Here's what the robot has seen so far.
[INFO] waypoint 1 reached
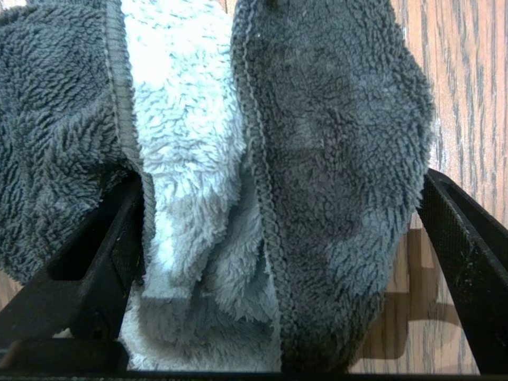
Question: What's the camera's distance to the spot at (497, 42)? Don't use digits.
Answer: Thirteen centimetres

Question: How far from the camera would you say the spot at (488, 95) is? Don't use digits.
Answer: Thirteen centimetres

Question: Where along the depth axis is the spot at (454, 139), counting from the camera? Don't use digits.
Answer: Thirteen centimetres

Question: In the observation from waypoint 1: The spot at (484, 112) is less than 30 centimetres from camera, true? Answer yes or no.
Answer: Yes

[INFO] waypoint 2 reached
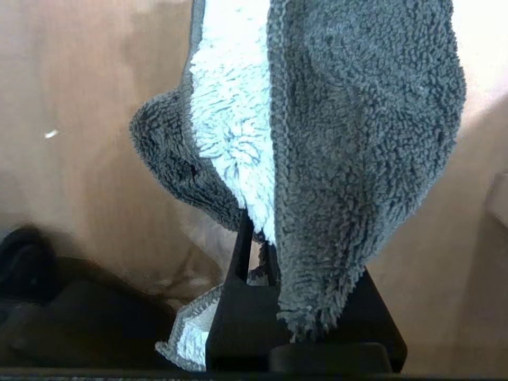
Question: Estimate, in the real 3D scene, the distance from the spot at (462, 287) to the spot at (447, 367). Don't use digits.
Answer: Nineteen centimetres

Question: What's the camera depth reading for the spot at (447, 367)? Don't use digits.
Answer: Sixty-one centimetres

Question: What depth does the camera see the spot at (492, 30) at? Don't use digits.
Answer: Thirty-eight centimetres

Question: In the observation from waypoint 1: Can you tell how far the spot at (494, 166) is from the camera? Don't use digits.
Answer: Thirteen centimetres

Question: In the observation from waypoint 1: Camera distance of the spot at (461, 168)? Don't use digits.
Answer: Fourteen centimetres

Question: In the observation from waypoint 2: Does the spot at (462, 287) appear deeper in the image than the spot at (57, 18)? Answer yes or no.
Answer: Yes

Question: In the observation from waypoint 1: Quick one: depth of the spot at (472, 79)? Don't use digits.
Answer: Thirteen centimetres

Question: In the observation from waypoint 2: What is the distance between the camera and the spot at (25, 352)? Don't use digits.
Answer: Thirty-one centimetres

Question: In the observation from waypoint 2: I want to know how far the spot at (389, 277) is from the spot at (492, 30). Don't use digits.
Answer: Thirty-six centimetres

